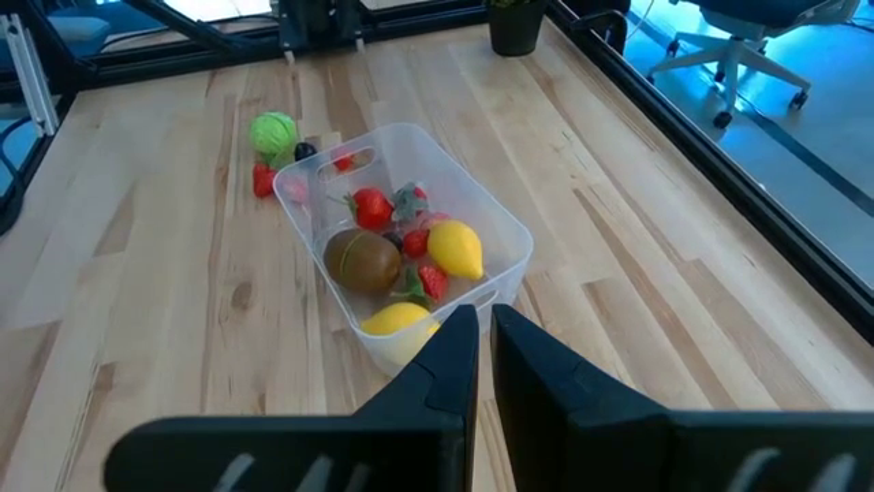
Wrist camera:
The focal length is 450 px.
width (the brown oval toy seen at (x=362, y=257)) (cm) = 4.8
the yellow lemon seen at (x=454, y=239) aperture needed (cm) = 4.1
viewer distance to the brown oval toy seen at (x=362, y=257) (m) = 0.355
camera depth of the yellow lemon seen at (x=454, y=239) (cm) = 33.1
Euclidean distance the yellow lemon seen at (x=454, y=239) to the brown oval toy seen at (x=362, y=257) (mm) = 77
